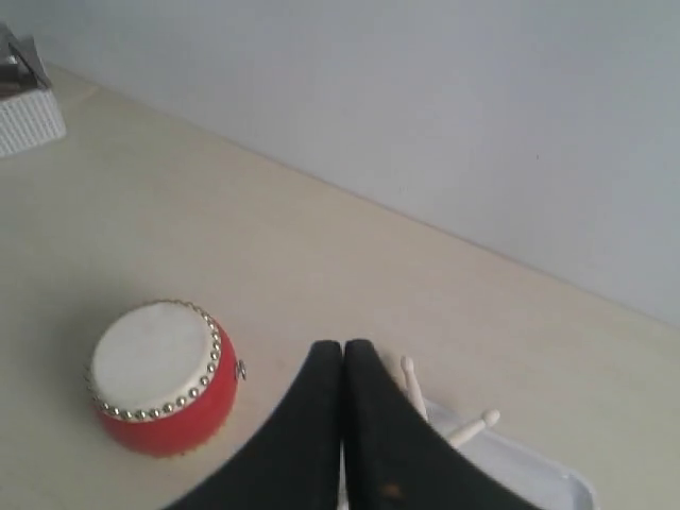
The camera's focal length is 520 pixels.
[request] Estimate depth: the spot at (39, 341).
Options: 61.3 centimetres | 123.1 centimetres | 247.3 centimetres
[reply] 61.3 centimetres
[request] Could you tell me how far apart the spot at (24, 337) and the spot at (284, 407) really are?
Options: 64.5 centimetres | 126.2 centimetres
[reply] 64.5 centimetres
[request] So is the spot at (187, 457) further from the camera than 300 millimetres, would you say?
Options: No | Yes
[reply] Yes
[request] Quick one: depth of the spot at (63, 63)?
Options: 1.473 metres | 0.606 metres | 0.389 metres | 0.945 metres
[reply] 0.945 metres
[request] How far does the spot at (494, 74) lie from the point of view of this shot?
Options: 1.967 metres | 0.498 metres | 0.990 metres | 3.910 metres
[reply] 0.498 metres
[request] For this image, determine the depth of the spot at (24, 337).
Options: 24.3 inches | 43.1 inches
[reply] 24.3 inches
